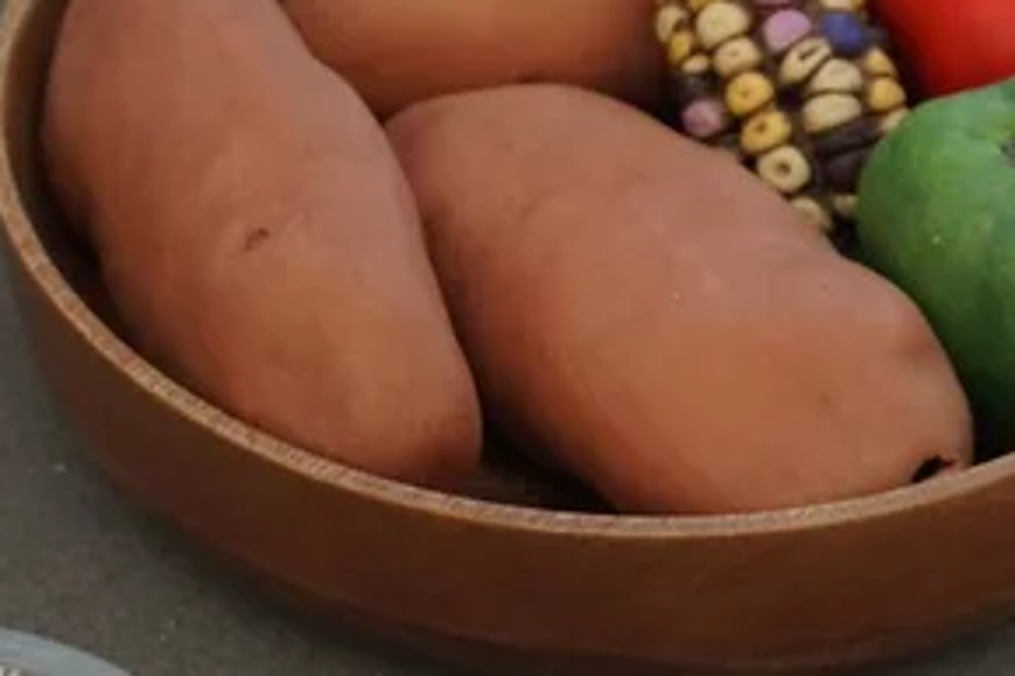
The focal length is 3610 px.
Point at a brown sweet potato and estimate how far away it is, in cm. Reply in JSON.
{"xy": [666, 309], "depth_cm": 70.4}
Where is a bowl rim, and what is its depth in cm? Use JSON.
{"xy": [600, 520], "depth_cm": 66.5}
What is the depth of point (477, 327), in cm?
72.4
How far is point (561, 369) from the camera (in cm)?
70.6
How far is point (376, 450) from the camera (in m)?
0.689
